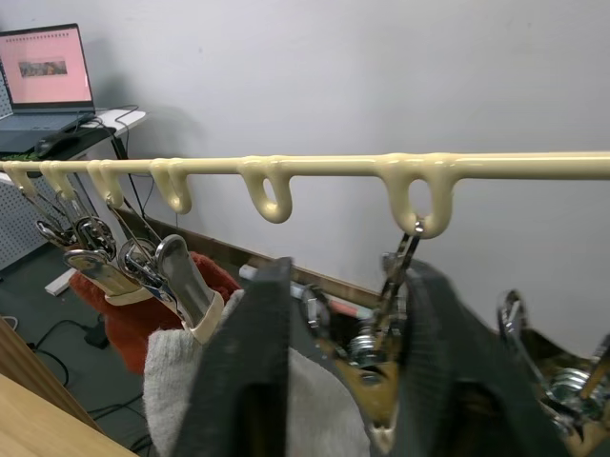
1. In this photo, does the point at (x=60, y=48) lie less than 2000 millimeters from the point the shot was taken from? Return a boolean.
true
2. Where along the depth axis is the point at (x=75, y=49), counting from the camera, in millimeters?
1039 millimeters
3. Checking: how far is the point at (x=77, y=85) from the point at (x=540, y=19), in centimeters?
116.3 centimeters
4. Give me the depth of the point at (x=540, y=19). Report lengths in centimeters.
62.9 centimeters
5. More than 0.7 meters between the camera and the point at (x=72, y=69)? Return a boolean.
true
